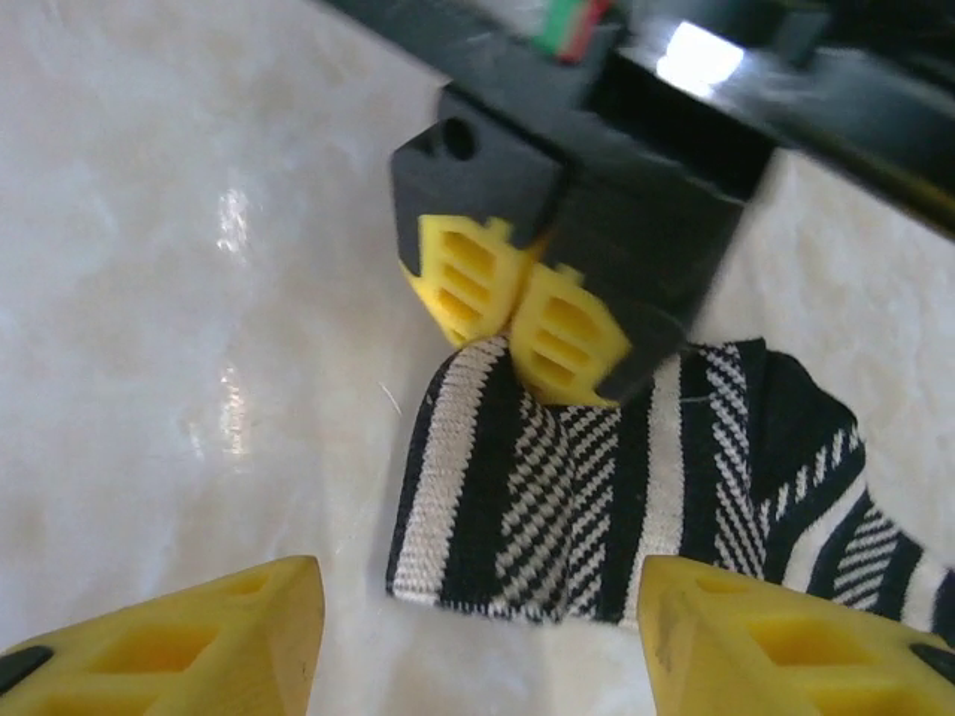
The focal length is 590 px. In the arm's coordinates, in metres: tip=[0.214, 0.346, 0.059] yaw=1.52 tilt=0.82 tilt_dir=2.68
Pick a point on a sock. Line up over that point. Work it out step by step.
Sock: pixel (534, 507)
Where the gripper would land: (427, 576)
Gap right in the image ≈ 0.023 m
Gap up in the image ≈ 0.013 m
Image right, in the arm's axes = (cos(yaw), sin(yaw)) = (cos(1.52), sin(1.52)) = (0.051, 0.999)
Image up, in the arm's axes = (-sin(yaw), cos(yaw)) = (-0.999, 0.051)
Move = gap right * image right + gap up * image up = 0.023 * (0.051, 0.999) + 0.013 * (-0.999, 0.051) = (-0.012, 0.024) m
Target = tip + move = (0.214, 0.346) + (-0.012, 0.024) = (0.202, 0.370) m
Length of the move = sqrt((-0.012)^2 + 0.024^2) = 0.027 m
Lined up to begin with (within 0.02 m)? 0.027 >= 0.02, so no
